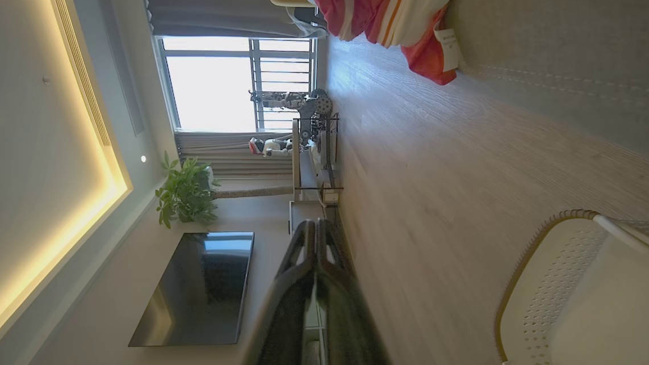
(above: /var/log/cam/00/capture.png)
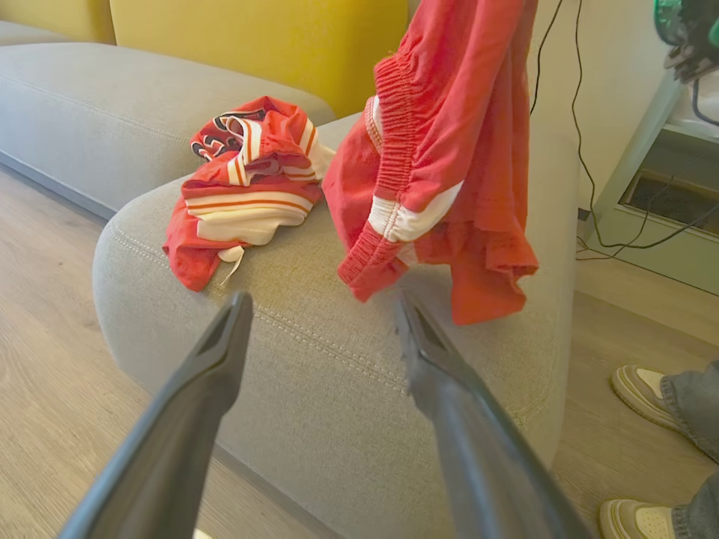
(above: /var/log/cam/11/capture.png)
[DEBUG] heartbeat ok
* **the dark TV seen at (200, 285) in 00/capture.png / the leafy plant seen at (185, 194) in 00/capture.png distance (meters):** 1.51
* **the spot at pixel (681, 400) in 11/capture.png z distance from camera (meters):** 0.65
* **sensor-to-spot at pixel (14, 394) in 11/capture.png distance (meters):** 0.54
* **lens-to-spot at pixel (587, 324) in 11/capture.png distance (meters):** 0.92
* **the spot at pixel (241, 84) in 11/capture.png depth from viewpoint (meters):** 0.92
